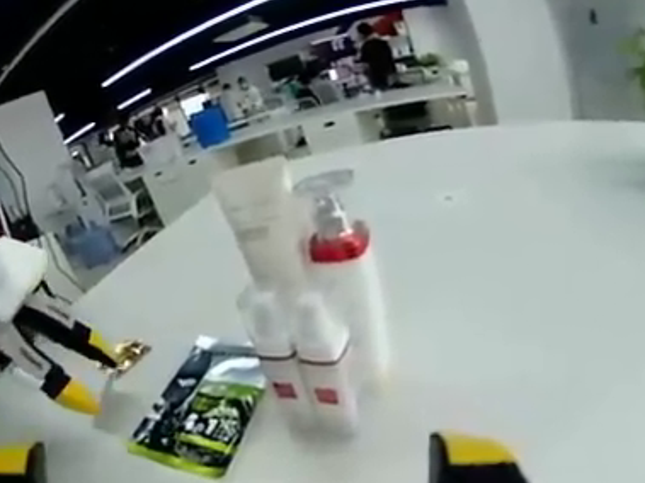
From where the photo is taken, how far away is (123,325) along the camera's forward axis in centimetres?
46.3

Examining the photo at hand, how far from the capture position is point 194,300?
1.563 feet

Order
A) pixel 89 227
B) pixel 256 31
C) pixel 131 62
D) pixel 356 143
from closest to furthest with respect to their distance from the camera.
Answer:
pixel 356 143, pixel 89 227, pixel 131 62, pixel 256 31

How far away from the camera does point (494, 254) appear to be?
396mm

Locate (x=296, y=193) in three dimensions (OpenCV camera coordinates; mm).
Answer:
(-16, -31, 229)

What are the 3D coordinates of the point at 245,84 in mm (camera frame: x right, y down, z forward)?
(-1068, -2495, 5129)

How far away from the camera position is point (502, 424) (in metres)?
0.205

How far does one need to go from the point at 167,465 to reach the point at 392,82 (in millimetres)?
3972

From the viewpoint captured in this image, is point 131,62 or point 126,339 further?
point 131,62

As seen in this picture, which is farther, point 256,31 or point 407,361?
point 256,31

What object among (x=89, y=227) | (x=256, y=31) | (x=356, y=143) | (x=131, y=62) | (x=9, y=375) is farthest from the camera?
(x=256, y=31)

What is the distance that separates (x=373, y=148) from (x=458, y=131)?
11.14 inches

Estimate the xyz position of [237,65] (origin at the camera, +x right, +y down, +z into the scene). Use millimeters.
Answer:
(-1178, -2818, 5044)

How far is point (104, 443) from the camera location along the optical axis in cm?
25.3

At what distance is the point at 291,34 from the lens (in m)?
4.816

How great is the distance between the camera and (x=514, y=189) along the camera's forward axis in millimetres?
545

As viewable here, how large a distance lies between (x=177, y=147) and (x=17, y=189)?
7.387 ft

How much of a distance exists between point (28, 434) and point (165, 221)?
2.939 metres

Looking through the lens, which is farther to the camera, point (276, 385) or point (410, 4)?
point (410, 4)

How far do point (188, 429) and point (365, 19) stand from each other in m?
5.707

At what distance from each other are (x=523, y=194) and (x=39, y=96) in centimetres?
514.0

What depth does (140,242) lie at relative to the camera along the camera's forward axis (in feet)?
10.646

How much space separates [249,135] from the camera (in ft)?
8.847
